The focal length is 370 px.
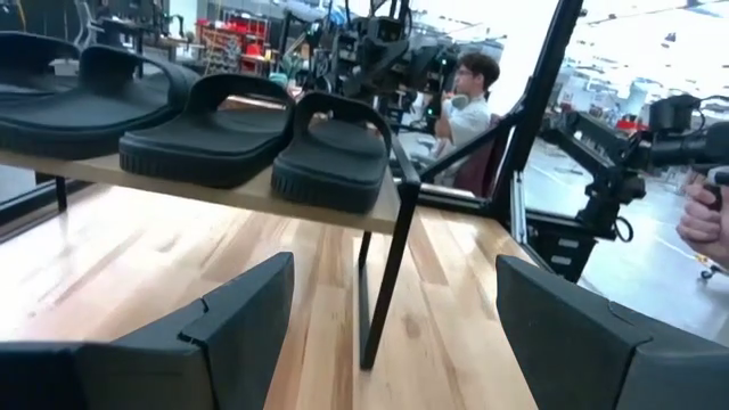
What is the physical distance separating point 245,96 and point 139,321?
238mm

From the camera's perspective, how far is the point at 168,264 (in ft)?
1.36

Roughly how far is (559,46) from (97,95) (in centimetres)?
73.4

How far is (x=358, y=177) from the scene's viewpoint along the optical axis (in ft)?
0.84

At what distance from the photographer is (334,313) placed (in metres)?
0.40

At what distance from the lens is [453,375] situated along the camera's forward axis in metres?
0.35

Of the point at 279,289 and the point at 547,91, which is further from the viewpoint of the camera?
the point at 547,91

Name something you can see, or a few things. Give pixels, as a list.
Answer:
- slides (228, 125)

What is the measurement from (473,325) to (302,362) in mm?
210

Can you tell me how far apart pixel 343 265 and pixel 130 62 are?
0.33 metres

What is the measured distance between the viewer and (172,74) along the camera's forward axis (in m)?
0.33

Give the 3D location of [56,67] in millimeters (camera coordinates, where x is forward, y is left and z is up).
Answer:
(359, 306, 138)

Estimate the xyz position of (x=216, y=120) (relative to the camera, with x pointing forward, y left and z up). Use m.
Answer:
(0.352, 0.144, 0.084)

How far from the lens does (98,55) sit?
1.106 ft

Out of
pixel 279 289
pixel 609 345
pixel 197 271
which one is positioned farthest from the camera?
pixel 197 271

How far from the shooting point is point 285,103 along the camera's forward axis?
383mm

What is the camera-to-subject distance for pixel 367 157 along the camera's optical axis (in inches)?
13.07

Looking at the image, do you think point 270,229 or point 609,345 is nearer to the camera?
point 609,345
